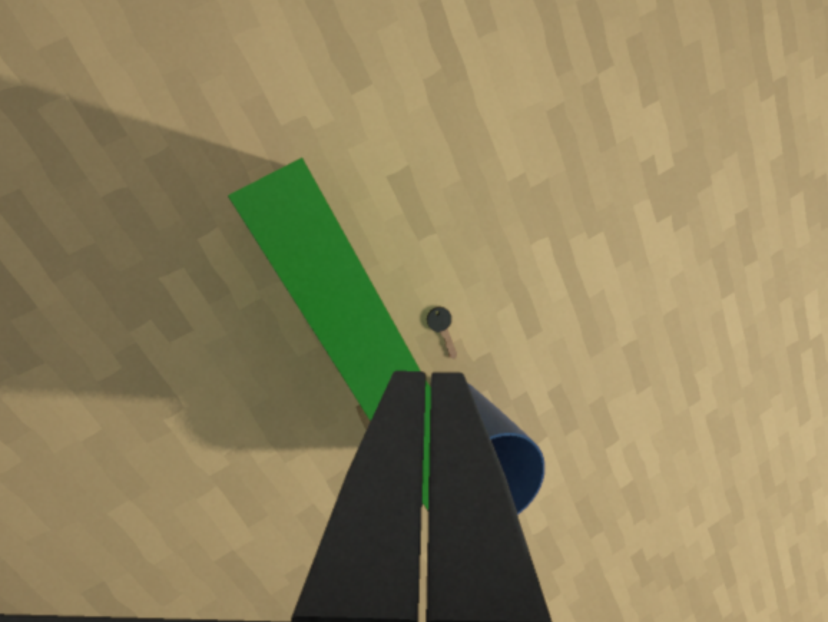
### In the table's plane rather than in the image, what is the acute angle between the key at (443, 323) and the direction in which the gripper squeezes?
59°

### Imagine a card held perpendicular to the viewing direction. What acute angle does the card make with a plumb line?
68°

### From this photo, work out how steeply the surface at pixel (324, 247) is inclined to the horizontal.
0°

